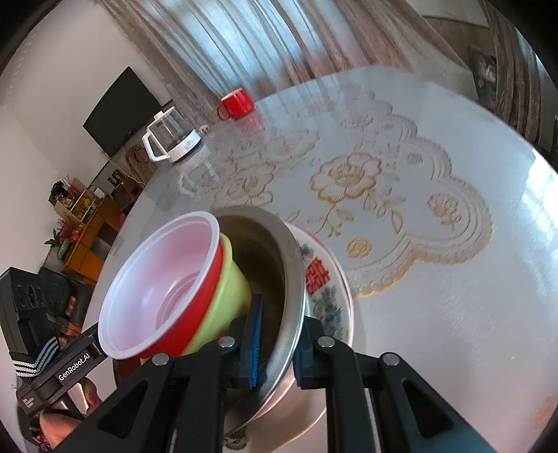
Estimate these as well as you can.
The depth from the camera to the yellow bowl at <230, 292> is 4.0 inches.
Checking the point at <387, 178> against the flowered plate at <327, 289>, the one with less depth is the flowered plate at <327, 289>.
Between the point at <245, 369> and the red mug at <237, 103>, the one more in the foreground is the point at <245, 369>.
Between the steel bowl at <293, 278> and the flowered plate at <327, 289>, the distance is 1.6 inches.
